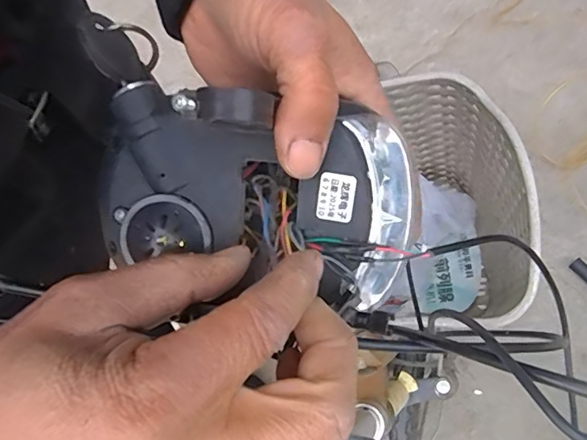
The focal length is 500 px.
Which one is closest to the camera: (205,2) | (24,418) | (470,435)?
(24,418)

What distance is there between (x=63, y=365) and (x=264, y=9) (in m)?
0.144

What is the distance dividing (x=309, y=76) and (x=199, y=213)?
0.078m

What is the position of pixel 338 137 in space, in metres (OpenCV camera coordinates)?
(0.020, -0.034, 0.217)

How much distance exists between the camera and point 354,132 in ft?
0.721

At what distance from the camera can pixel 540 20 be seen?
143.6 centimetres

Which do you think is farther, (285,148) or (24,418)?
(285,148)

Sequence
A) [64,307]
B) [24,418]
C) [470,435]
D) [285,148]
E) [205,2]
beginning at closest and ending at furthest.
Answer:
[24,418]
[64,307]
[285,148]
[205,2]
[470,435]

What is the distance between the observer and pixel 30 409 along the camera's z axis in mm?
140

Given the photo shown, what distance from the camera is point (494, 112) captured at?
433mm

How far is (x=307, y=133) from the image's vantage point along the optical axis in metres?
0.201

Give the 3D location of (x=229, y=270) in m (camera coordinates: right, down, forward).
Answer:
(-0.023, 0.020, 0.197)

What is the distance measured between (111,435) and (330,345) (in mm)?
73

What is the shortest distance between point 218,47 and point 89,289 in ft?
0.441

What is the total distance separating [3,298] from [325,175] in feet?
0.465

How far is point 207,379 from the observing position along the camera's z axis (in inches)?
5.67

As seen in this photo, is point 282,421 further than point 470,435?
No

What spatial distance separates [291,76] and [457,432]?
1.127 meters

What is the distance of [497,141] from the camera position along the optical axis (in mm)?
453

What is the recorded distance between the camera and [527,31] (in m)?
1.355

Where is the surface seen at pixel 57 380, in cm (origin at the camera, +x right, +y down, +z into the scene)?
(-6.3, 4.4, 14.3)

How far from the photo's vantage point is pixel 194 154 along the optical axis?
23.1 centimetres

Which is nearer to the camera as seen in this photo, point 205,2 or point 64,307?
point 64,307
